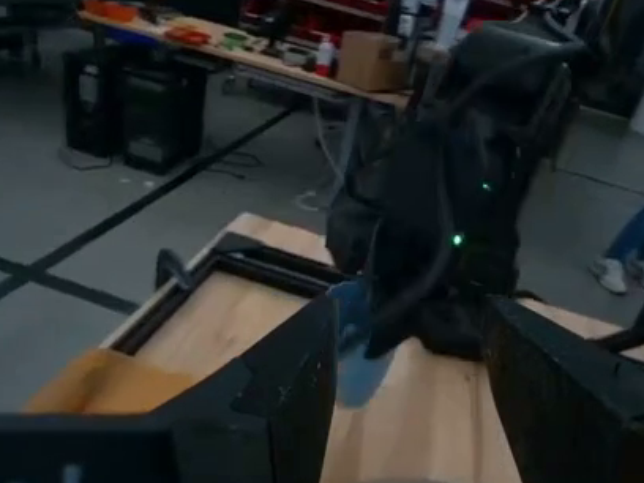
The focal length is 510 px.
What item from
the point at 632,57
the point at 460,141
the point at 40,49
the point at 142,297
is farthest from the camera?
the point at 632,57

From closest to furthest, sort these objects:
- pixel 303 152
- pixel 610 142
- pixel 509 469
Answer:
pixel 509 469 → pixel 303 152 → pixel 610 142

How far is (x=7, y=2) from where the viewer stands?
10.423 ft

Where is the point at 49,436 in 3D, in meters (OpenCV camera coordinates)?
(-0.018, 0.013, 0.037)

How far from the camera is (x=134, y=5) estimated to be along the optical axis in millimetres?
3225

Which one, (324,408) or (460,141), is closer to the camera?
(324,408)

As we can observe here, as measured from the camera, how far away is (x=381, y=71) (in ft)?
8.442

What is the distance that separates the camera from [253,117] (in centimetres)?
415.9

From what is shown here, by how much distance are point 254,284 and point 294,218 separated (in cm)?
208.9

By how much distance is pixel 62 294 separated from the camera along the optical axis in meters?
1.945

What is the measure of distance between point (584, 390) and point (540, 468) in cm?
2.1

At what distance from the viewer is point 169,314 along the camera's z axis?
0.651 m

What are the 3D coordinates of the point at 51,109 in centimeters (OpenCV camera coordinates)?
(-173.4, -85.1, 344.6)

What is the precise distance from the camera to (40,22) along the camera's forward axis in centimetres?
344.8

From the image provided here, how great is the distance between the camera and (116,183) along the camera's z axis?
2.770 metres

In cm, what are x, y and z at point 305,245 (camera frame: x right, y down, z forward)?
(-2.5, 0.6, 85.3)

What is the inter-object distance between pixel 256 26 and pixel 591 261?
2.549m

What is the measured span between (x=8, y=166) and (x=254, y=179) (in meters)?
1.245

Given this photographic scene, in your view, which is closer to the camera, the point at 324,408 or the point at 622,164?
the point at 324,408

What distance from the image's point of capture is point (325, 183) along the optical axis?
3.333 metres

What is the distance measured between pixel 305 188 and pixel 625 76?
376.0 cm

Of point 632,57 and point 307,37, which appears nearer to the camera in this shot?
point 307,37

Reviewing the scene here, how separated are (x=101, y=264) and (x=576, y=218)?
3.154m
